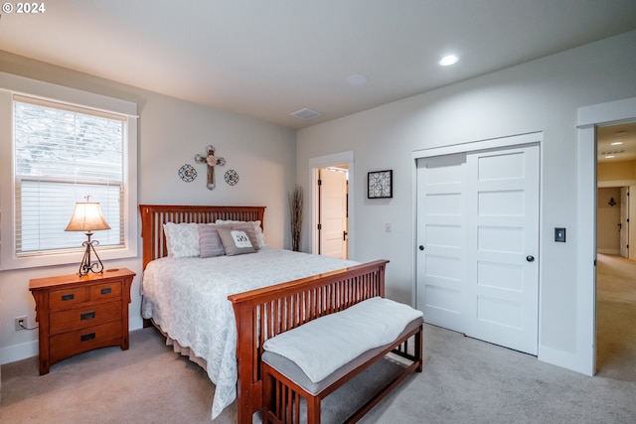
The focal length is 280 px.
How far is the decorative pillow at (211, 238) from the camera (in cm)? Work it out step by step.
Edge pixels: (211, 223), (211, 257)
Actual span ≈ 37.9 cm
Span in the image = 257 - 223 = 34 px
Depth = focal length × actual span / span in the image = 280 × 37.9 / 34 = 312.1 cm
